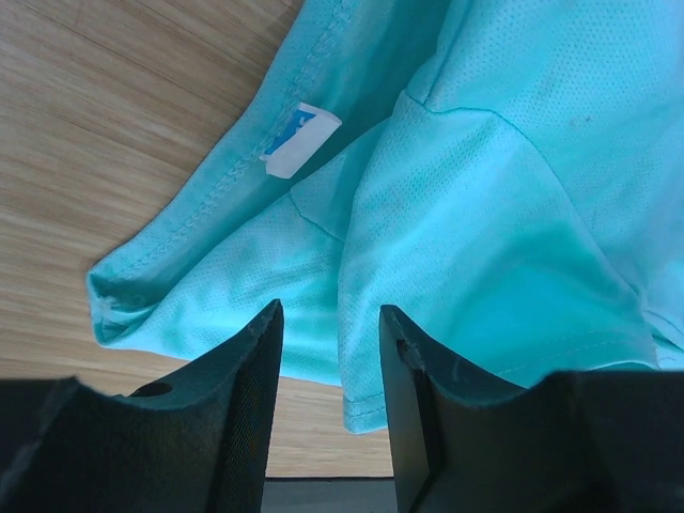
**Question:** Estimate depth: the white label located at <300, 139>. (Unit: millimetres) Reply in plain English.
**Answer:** The distance from the camera to the white label located at <300, 139> is 122 mm.

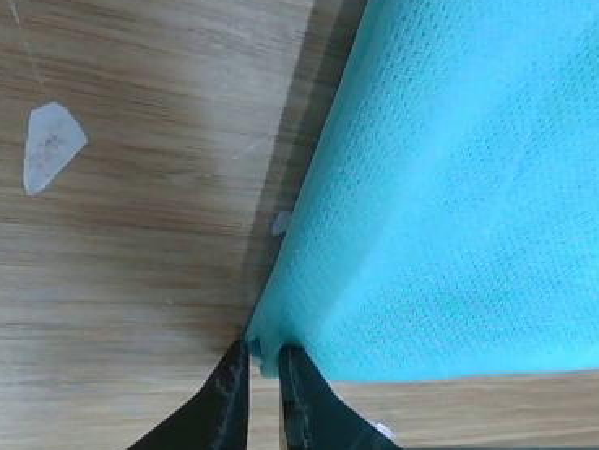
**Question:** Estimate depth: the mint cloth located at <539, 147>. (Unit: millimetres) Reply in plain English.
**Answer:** The distance from the camera to the mint cloth located at <539, 147> is 133 mm.

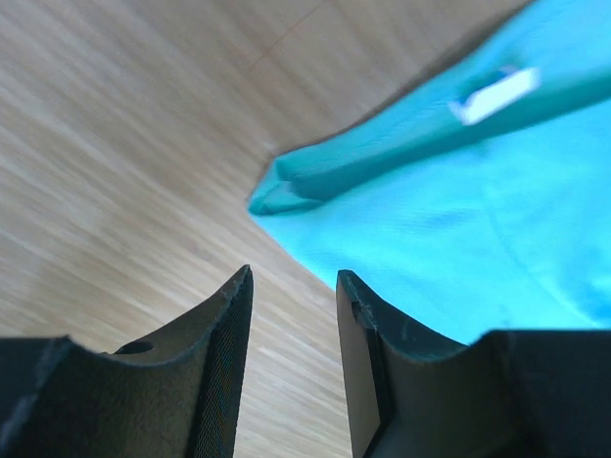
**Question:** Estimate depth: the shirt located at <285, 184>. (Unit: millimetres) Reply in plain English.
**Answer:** The distance from the camera to the shirt located at <285, 184> is 171 mm.

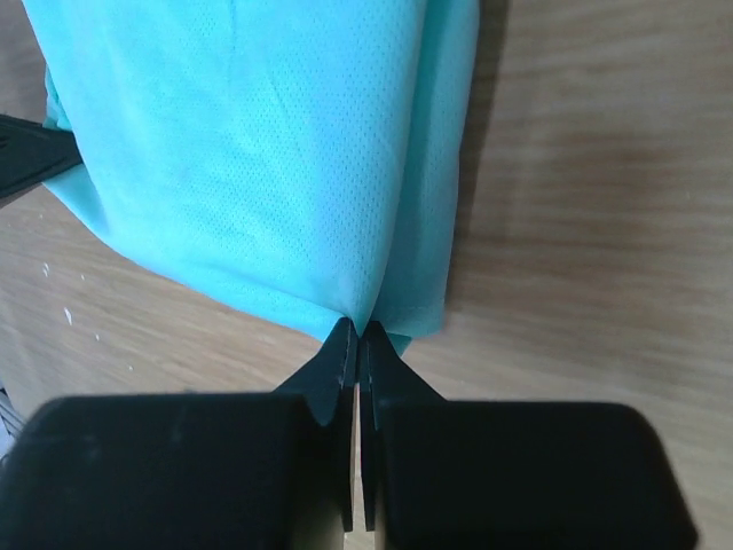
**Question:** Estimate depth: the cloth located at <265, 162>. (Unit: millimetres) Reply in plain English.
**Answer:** The distance from the camera to the cloth located at <265, 162> is 158 mm.

